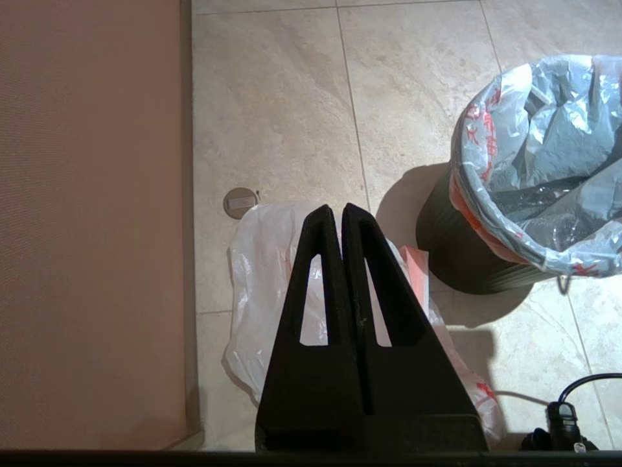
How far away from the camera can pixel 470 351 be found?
0.672 meters

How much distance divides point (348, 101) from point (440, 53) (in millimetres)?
244

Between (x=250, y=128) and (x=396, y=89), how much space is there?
12.14 inches

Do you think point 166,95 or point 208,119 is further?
point 208,119

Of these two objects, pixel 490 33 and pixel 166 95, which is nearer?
pixel 166 95

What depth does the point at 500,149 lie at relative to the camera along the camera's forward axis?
517 mm

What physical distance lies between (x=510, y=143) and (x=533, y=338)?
34.3 cm

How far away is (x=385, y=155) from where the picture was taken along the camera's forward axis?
797 mm

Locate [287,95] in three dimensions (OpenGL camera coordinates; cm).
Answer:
(-4.7, 27.3, -83.6)

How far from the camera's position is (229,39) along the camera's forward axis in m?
0.880

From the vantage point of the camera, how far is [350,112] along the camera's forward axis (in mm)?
830

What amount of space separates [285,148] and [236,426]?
0.478m

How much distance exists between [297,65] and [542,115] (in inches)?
20.07

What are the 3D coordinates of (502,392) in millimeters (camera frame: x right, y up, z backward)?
(295, -245, -656)

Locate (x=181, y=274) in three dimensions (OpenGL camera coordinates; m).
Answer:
(-0.187, -0.059, -0.602)

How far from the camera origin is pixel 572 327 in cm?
69.1

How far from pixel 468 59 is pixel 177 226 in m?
0.700

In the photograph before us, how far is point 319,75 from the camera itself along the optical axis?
861 mm

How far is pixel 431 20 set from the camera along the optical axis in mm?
942

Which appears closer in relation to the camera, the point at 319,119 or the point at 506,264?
the point at 506,264

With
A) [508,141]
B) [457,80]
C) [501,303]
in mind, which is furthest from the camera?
[457,80]

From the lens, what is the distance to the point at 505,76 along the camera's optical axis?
1.595 ft

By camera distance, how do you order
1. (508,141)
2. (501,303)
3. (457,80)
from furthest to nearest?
(457,80)
(501,303)
(508,141)
